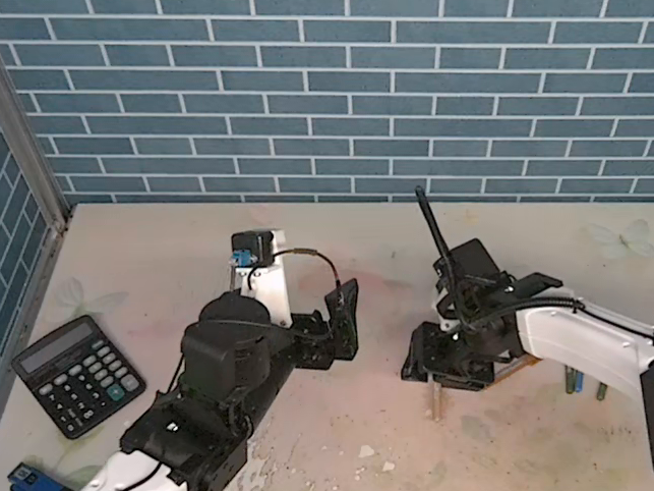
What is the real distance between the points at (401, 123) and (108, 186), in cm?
50.0
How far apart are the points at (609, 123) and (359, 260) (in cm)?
43.7
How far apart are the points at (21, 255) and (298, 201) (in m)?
0.441
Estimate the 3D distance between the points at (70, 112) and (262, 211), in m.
0.323
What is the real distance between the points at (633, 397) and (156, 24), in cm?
78.2
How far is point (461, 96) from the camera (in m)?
1.104
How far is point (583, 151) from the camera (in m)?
1.180
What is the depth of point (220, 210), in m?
1.240
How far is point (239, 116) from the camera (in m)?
1.130
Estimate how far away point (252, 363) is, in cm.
60.0
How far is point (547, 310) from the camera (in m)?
0.717
